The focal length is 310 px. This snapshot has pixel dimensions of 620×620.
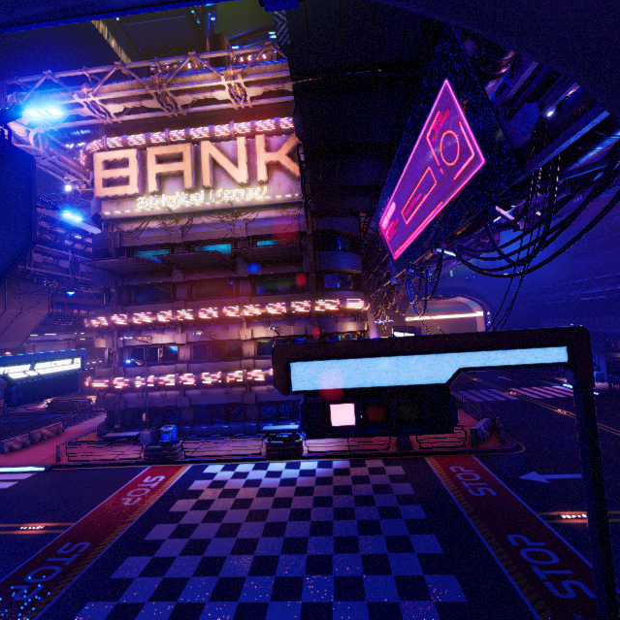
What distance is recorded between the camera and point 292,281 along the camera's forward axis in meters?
23.8

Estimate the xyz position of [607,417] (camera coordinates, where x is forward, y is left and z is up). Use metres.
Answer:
(21.96, -21.00, -7.60)

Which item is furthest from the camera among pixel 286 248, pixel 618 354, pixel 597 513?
pixel 618 354

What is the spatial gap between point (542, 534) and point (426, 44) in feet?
53.3

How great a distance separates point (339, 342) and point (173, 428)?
20.8m

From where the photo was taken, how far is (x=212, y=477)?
54.8 ft

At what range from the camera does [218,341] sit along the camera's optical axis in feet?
77.5

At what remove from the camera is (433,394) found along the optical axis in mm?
5280

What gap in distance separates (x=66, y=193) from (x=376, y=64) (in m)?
39.2

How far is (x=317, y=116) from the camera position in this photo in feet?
39.6

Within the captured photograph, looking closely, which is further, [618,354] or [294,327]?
[618,354]

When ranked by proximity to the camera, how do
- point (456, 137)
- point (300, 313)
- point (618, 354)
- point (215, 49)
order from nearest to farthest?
point (456, 137) → point (300, 313) → point (618, 354) → point (215, 49)

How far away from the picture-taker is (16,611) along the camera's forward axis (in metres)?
9.08

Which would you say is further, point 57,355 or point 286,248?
point 286,248

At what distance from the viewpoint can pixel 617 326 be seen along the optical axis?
98.1 ft

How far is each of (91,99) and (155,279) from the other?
12500mm

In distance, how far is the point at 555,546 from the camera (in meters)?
10.3

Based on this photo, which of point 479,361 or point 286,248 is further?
point 286,248

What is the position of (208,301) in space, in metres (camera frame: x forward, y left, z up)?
(23.47, 7.72, 0.66)

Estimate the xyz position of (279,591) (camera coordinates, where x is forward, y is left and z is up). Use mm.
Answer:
(9205, 897, -8335)

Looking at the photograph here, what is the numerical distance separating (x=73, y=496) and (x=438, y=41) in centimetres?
2376

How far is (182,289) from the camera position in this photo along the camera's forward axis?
24.1 metres

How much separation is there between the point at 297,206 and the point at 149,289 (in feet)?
43.8
